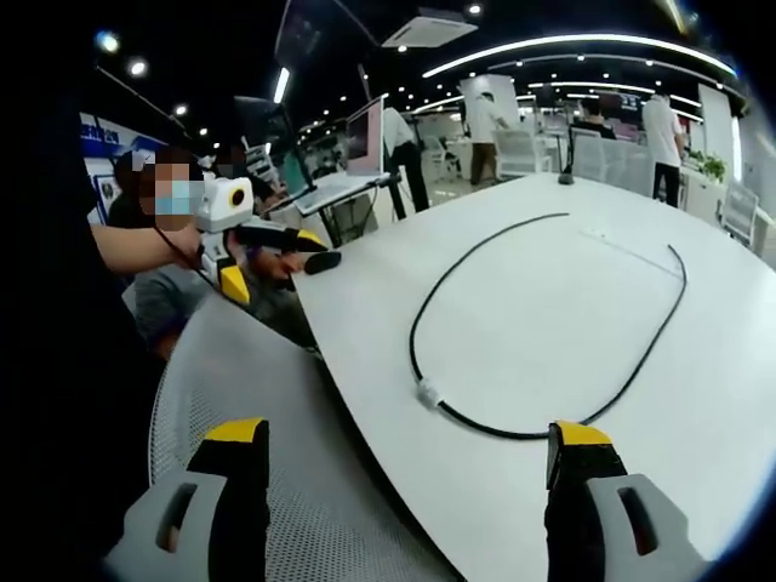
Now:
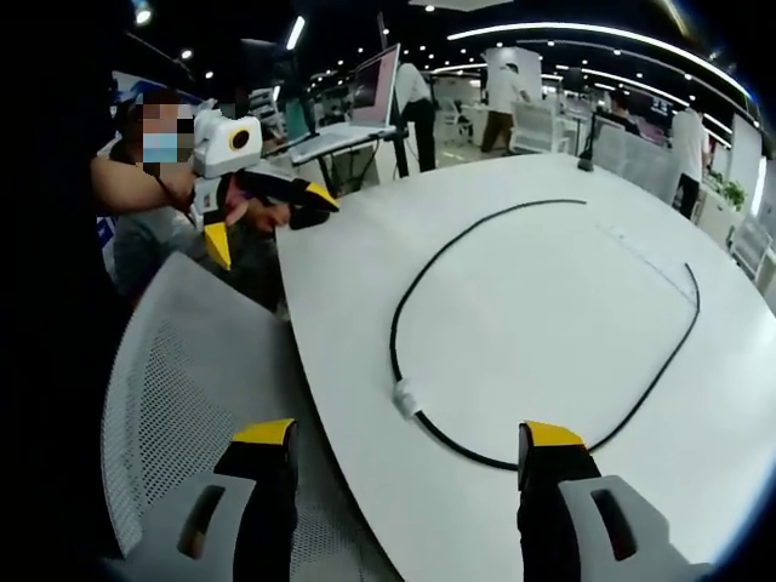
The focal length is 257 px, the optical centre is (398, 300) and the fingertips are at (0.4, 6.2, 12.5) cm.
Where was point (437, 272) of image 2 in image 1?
[443, 293]
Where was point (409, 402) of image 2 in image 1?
[432, 395]
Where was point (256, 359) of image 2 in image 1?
[292, 388]
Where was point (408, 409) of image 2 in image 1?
[431, 401]
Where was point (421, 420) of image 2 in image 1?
[444, 408]
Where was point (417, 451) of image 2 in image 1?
[442, 435]
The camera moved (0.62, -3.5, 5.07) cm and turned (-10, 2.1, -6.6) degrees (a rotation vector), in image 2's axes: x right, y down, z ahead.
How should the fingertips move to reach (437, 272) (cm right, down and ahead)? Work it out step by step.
Match in image 1: (443, 293)
Lens distortion: small
Without the rotation = (443, 293) rotated by (10, -2.1, 6.6) degrees = (437, 253)
Disparity in y = 253 − 272 = -19 px
Pixels from centre = 253 − 300 = -47 px
Depth = (focal length × move down − pixels from centre × move ahead) / disparity = (257 × (-3.5) − (-47) × 5.07) / (-19) = (-899.5 − (-238.29)) / (-19) = -661.21 / (-19) = 34.8 cm
Right of the camera = (x − centre x) × depth / focal length = (437 − 398) × 34.8 / 257 = 5.3 cm
Down from the camera = (y − centre y) × depth / focal length = (272 − 300) × 34.8 / 257 = -3.8 cm
Offset = (right, down, depth) − fingertips = (5.3, -3.8, 34.8) − (0.4, 6.2, 12.5) = (4.9, -10.0, 22.3) cm
If I closed now, would that point be between the fingertips? no
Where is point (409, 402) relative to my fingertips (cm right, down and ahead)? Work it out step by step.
Match in image 1: (432, 395)
Lens distortion: small
Without the rotation = (432, 395) rotated by (10, -2.1, 6.6) degrees = (413, 349)
Disparity in y = 349 − 402 = -53 px
Pixels from centre = 349 − 300 = 49 px
Depth = (focal length × move down − pixels from centre × move ahead) / disparity = (257 × (-3.5) − 49 × 5.07) / (-53) = (-899.5 − 248.43) / (-53) = -1147.93 / (-53) = 21.7 cm
Right of the camera ≈ 0.9 cm
Down from the camera ≈ 9.2 cm
Offset = (right, down, depth) − fingertips = (0.9, 9.2, 21.7) − (0.4, 6.2, 12.5) = (0.5, 3.0, 9.2) cm
If I closed now, would that point be between the fingertips? no
